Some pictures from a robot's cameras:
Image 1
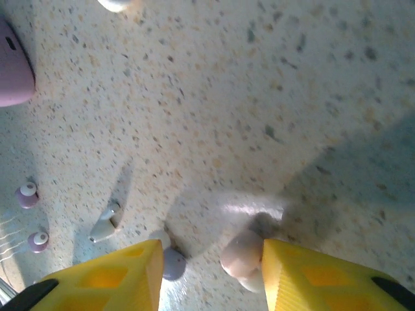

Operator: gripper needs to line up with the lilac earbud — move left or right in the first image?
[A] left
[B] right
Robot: A
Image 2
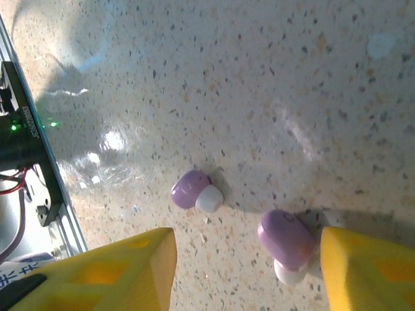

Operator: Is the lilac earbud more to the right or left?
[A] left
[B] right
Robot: B
